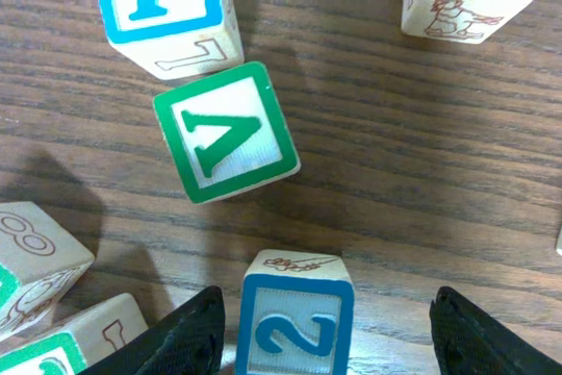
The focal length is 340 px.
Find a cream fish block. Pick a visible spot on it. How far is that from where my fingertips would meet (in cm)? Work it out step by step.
Where the fingertips would meet: at (322, 307), depth ≈ 9.5 cm
Cream fish block: at (463, 21), depth ≈ 10.4 cm
Ahead = object depth − fingertip depth = 10.4 − 9.5 = 0.9 cm
Right of the fingertips ≈ 4.3 cm
Down from the fingertips ≈ -8.5 cm
Total distance = √(ahead² + right² + down²) = √(0.9² + 4.3² + (-8.5)²) = 9.6 cm
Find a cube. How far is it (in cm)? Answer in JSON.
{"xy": [40, 258], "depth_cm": 9.4}
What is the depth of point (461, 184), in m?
0.121
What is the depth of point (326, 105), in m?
0.117
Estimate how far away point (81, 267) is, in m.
0.107
